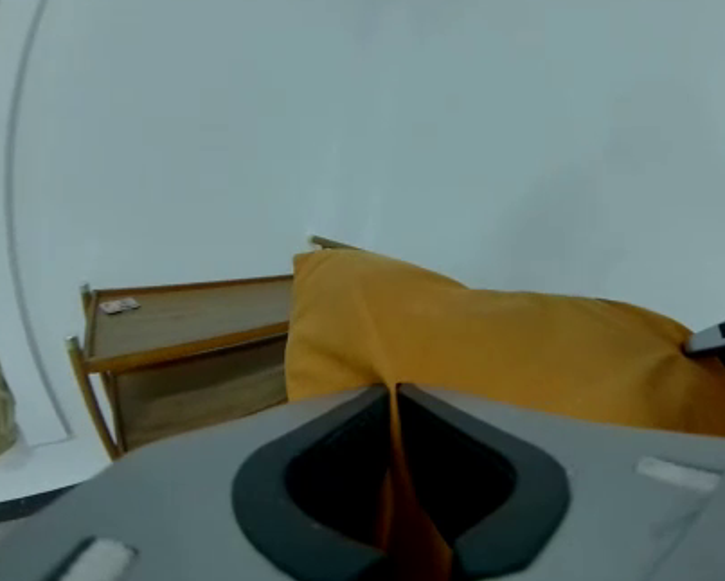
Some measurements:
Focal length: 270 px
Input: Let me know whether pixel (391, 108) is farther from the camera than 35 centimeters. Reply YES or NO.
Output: YES
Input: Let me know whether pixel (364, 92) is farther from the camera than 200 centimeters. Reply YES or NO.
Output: NO
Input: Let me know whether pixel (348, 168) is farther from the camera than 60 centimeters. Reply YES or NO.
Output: YES
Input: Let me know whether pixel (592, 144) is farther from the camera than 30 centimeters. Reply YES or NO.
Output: YES
